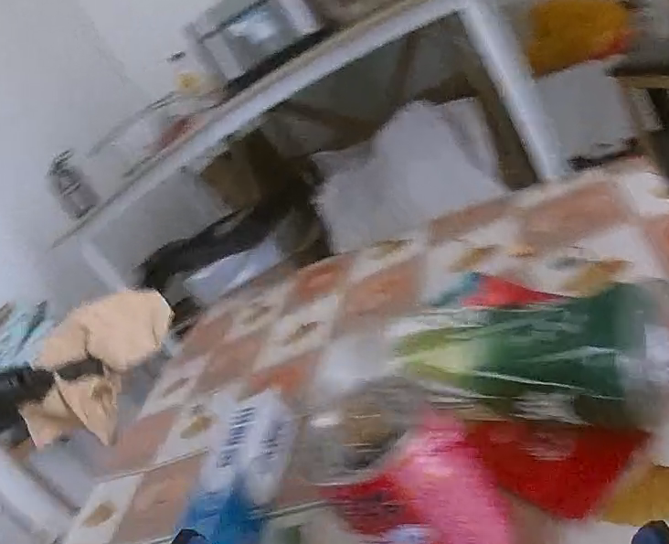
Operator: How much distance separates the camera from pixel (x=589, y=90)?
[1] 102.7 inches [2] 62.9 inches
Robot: 2
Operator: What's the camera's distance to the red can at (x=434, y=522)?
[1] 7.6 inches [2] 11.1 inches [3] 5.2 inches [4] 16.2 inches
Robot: 1
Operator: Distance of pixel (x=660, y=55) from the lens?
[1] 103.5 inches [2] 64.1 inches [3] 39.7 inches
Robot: 3
